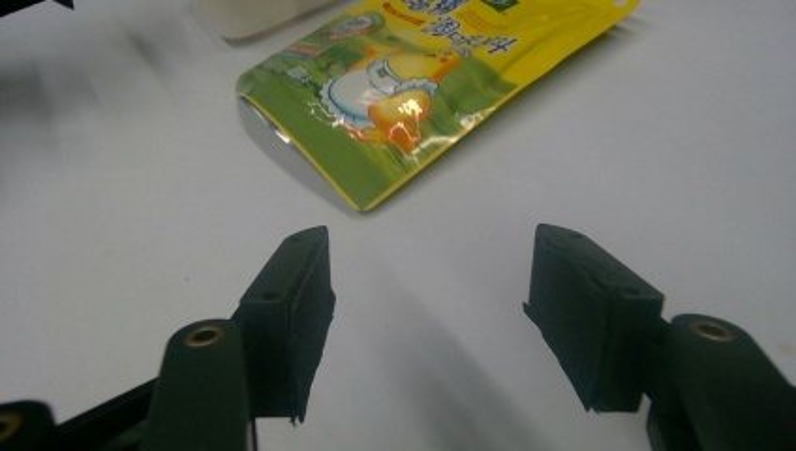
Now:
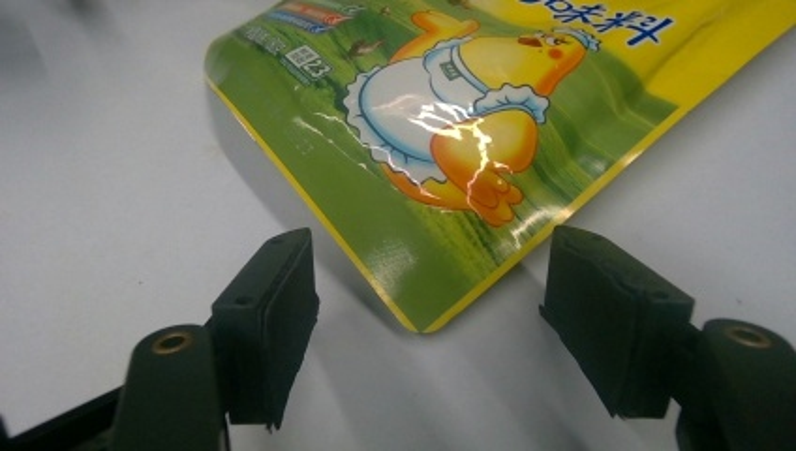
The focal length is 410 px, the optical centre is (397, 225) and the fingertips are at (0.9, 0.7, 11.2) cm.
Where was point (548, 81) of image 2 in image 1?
[438, 74]
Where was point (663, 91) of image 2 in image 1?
[511, 78]
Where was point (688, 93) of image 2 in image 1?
[525, 78]
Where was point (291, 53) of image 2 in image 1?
[290, 71]
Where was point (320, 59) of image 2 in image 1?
[307, 72]
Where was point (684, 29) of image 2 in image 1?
[525, 44]
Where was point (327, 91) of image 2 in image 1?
[310, 88]
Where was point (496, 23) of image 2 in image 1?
[414, 47]
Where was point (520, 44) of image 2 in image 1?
[425, 56]
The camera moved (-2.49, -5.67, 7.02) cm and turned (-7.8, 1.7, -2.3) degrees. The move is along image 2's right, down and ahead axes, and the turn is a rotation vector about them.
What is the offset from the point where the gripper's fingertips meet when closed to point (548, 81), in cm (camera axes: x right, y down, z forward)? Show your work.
Same point in image 1: (438, 74)
Lens distortion: small
Corrected for the turn = (438, 74) rotated by (7.8, -1.7, 2.3) degrees = (435, 9)
Disparity in x = 435 - 548 = -113 px
Pixels from centre = 435 - 397 = 38 px
Depth = (focal length * move right - pixels from centre * move ahead) / disparity = (410 * (-2.49) - 38 * 7.02) / (-113) = (-1020.9 - 266.76) / (-113) = -1287.66 / (-113) = 11.4 cm
Right of the camera = (x - centre x) * depth / focal length = (548 - 397) * 11.4 / 410 = 4.2 cm
Down from the camera = (y - centre y) * depth / focal length = (81 - 225) * 11.4 / 410 = -4.0 cm
Offset = (right, down, depth) - fingertips = (4.2, -4.0, 11.4) - (0.9, 0.7, 11.2) = (3.3, -4.7, 0.2) cm
Between the fingers? no
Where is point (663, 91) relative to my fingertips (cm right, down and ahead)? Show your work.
Same point in image 1: (511, 78)
Lens distortion: small
Corrected for the turn = (511, 78) rotated by (7.8, -1.7, 2.3) degrees = (512, 18)
Disparity in x = 512 - 663 = -151 px
Pixels from centre = 512 - 397 = 115 px
Depth = (focal length * move right - pixels from centre * move ahead) / disparity = (410 * (-2.49) - 115 * 7.02) / (-151) = (-1020.9 - 807.3) / (-151) = -1828.2 / (-151) = 12.1 cm
Right of the camera ~ 8.0 cm
Down from the camera ~ -4.0 cm
Offset = (right, down, depth) - fingertips = (8.0, -4.0, 12.1) - (0.9, 0.7, 11.2) = (7.1, -4.7, 0.9) cm
Between the fingers? no
